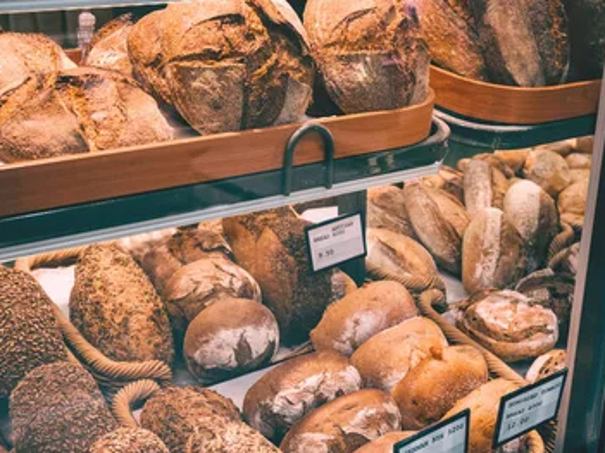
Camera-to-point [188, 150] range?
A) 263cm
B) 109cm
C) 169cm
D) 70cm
B
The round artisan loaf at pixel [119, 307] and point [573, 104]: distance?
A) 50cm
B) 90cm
A
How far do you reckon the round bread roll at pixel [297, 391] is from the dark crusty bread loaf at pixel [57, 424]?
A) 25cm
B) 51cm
A
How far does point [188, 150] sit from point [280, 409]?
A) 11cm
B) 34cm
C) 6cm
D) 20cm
B
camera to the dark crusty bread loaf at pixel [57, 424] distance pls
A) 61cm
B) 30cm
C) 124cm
C
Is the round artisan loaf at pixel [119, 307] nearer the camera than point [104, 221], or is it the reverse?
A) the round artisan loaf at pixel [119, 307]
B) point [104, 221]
B
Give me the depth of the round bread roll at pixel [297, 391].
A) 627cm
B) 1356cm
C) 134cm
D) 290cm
C
